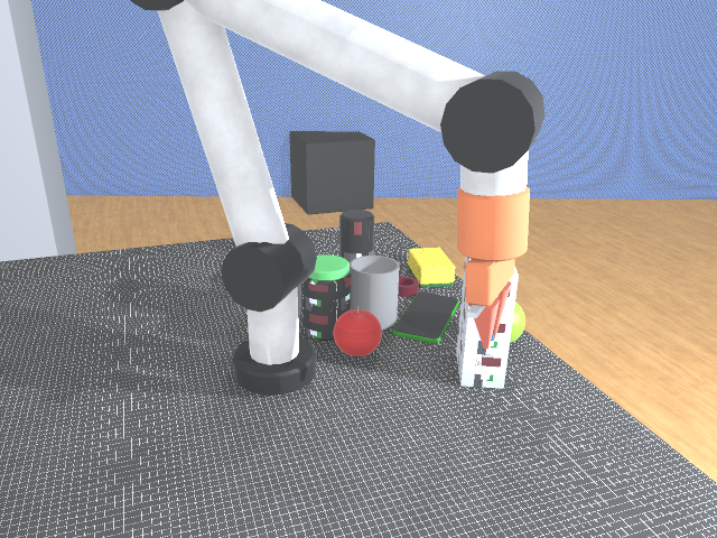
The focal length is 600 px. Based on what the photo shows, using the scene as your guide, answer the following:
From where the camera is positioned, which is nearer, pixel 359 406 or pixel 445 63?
pixel 445 63

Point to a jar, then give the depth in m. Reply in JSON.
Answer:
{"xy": [325, 296], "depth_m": 0.891}

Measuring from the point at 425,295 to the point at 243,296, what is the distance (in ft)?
1.348

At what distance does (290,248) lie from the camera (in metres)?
0.754

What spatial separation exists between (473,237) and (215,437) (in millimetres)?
384

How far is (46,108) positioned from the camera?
1977mm

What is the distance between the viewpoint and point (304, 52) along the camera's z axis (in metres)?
0.622

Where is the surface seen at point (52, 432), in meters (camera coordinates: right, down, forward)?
(-0.370, 0.197, 0.715)

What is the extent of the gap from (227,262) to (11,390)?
13.79 inches

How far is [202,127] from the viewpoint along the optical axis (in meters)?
0.701

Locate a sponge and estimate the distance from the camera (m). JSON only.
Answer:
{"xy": [430, 267], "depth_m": 1.101}

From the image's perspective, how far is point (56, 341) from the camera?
0.912m

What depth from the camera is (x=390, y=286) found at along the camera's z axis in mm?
941

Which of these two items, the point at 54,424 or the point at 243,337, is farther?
the point at 243,337

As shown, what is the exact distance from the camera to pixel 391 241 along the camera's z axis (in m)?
1.339

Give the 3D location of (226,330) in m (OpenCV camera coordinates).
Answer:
(-0.211, 0.098, 0.954)

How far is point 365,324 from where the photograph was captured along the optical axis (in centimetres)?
85.5

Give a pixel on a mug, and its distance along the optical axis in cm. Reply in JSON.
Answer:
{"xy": [375, 287], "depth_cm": 93.3}

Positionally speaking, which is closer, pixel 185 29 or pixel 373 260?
pixel 185 29

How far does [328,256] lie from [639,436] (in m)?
0.494
